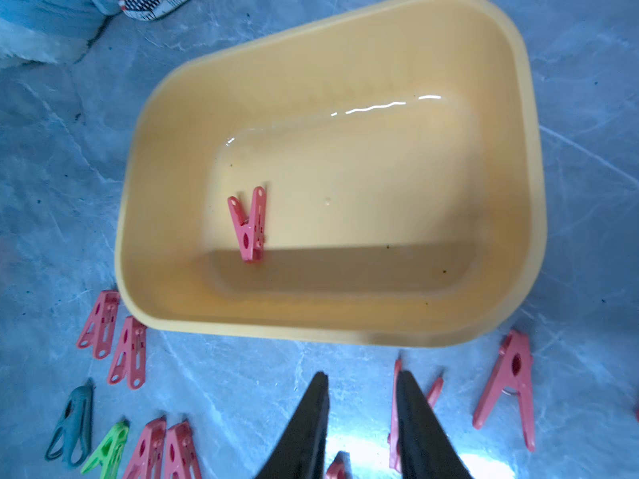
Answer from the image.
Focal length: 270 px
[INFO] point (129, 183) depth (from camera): 19.4 cm
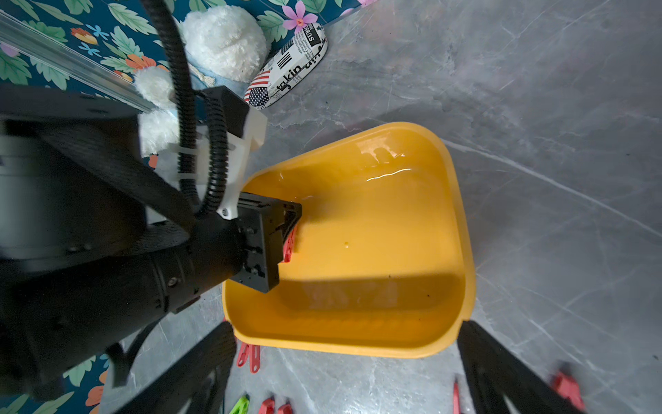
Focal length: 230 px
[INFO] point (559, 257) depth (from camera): 17.6 cm
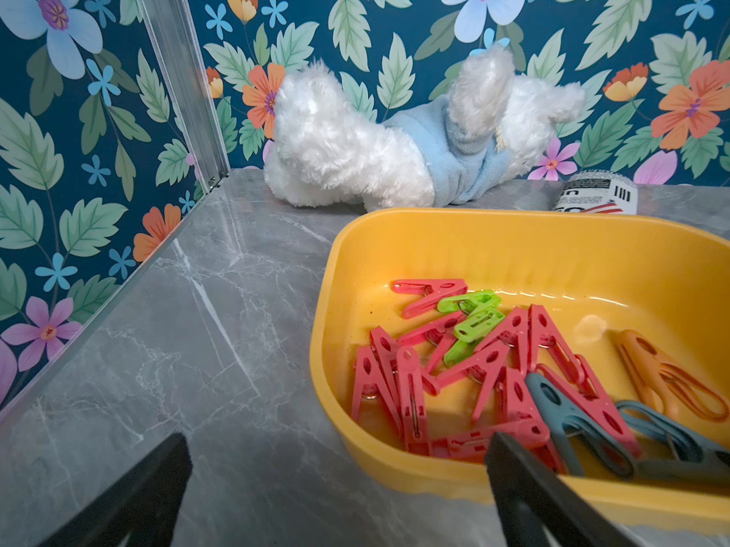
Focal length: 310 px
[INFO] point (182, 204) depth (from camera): 39.2 cm
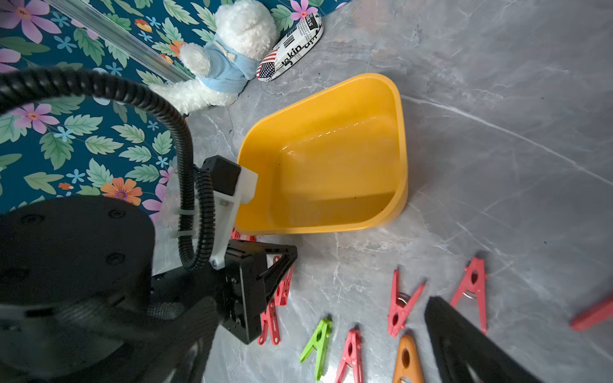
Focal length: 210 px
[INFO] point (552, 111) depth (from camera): 19.4 cm
